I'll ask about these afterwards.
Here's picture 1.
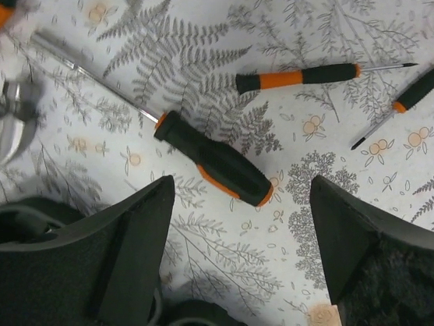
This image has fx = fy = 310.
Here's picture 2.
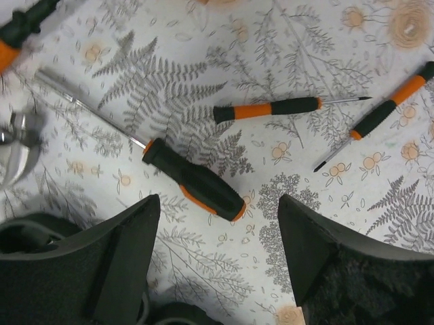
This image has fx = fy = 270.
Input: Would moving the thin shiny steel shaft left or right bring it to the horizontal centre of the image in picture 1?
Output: right
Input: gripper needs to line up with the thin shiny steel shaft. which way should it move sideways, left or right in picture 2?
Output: left
